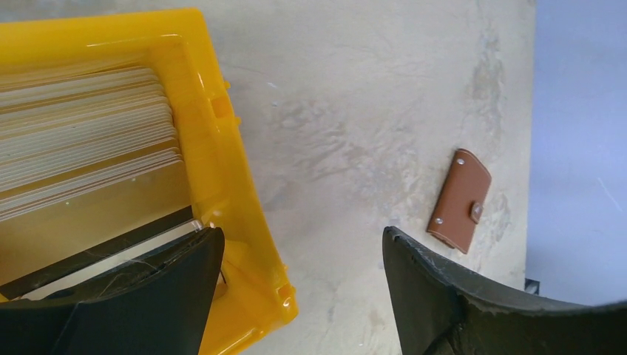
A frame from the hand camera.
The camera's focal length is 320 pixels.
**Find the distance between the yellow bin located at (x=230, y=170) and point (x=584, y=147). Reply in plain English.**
I'd say 55.6 centimetres.

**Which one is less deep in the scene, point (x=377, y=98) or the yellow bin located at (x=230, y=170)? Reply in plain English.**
The yellow bin located at (x=230, y=170) is nearer the lens.

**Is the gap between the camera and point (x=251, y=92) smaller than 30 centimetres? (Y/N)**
Y.

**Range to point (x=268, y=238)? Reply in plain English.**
The camera is 14.8 centimetres from point (x=268, y=238).

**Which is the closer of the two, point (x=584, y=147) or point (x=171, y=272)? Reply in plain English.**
Point (x=171, y=272) is nearer.

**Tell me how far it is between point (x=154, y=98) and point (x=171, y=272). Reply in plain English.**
That's roughly 10.2 centimetres.

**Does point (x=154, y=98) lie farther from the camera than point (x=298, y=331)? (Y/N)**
N.

